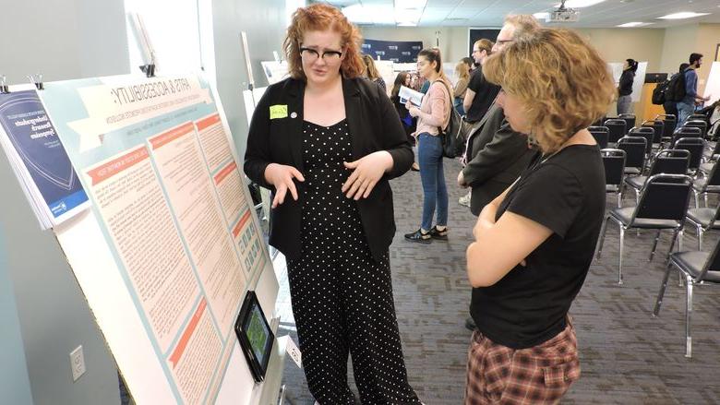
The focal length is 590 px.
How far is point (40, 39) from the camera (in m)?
2.005
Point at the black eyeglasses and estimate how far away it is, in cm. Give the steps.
Location: (317, 54)
Endpoints: (300, 53), (342, 55)
Size in pixels = √((342 - 300)² + (55 - 53)²) = 42 px
Physical size ≈ 14.5 cm
Depth = focal length · physical size / size in pixels = 590 · 14.5 / 42 = 203.7 cm
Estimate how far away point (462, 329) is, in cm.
336.6
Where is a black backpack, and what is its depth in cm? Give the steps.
Location: (452, 132)
Endpoints: (443, 80), (454, 157)
Size in pixels = √((454 - 443)² + (157 - 80)²) = 78 px
Physical size ≈ 58.1 cm
Depth = focal length · physical size / size in pixels = 590 · 58.1 / 78 = 439.5 cm
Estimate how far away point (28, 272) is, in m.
2.014
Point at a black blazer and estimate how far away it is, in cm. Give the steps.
Location: (364, 141)
Endpoints: (251, 126), (401, 174)
Size in pixels = √((401 - 251)² + (174 - 126)²) = 157 px
Physical size ≈ 58.6 cm
Depth = focal length · physical size / size in pixels = 590 · 58.6 / 157 = 220.2 cm
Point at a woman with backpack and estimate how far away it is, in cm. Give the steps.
Location: (431, 146)
Endpoints: (429, 242), (433, 48)
Size in pixels = √((433 - 429)² + (242 - 48)²) = 194 px
Physical size ≈ 147.1 cm
Depth = focal length · physical size / size in pixels = 590 · 147.1 / 194 = 447.4 cm
